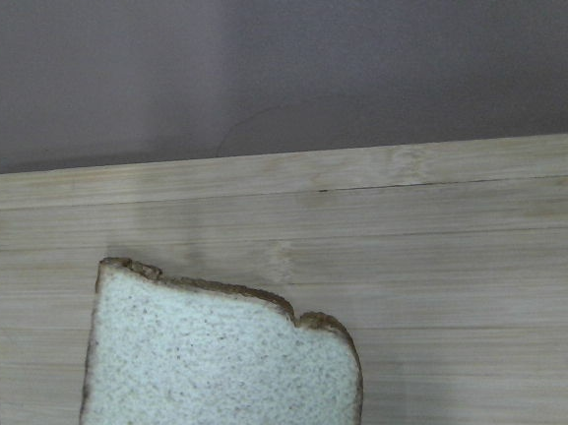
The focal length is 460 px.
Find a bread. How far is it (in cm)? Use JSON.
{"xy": [186, 351], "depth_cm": 22.2}
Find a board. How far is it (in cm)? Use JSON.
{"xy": [431, 245], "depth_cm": 21.0}
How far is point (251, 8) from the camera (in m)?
0.234
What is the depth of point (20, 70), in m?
0.261
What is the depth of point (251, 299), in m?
0.213
